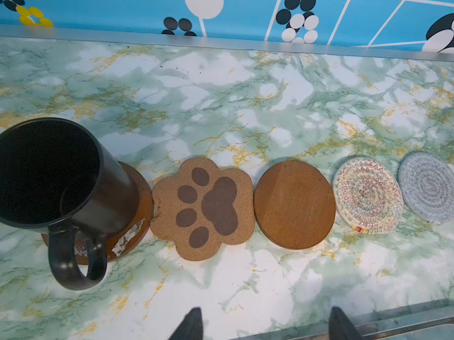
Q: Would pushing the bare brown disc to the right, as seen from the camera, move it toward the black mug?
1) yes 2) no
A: 2
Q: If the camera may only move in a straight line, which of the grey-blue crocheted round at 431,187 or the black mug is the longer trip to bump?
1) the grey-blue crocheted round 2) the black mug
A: 1
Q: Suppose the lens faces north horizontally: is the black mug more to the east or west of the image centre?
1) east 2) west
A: 2
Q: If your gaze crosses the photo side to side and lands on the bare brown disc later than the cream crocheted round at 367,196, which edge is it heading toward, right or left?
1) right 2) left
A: 2
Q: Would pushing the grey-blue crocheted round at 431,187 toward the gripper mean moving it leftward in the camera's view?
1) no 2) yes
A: 2
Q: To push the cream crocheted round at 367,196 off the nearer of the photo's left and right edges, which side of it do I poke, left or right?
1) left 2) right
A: 1
